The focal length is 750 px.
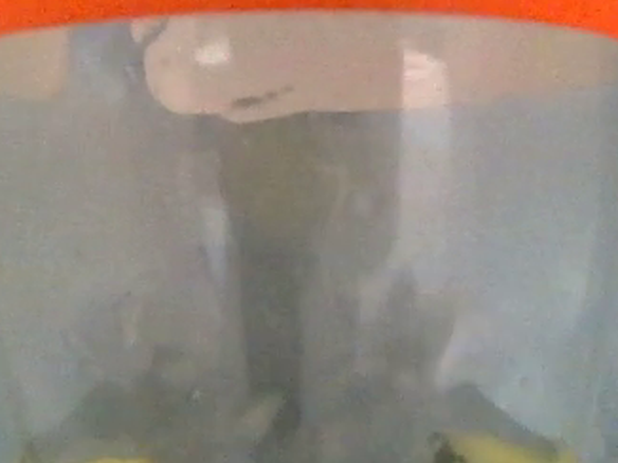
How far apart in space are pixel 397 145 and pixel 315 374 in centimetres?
1.7

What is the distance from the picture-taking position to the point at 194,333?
53mm

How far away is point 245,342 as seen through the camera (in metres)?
0.052

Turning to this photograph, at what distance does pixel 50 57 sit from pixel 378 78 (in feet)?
0.079

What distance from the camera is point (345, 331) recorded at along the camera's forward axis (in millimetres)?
53

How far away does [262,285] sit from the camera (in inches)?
2.04

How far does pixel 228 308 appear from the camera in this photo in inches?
2.05

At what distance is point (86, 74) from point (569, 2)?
37 mm

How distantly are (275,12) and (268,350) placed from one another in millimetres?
23

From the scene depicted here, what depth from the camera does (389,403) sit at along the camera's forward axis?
5.4 cm

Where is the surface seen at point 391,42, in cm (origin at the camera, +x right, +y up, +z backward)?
(0.6, 1.3, -5.2)

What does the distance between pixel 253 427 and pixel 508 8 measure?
0.116 ft

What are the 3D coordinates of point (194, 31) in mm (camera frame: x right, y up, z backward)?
(-8, 14, -50)

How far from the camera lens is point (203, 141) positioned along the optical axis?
5.1cm

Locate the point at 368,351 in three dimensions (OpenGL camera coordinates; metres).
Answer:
(0.004, -0.008, -0.053)

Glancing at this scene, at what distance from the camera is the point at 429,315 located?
2.16 inches

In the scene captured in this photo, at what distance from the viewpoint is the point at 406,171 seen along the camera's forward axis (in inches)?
2.09
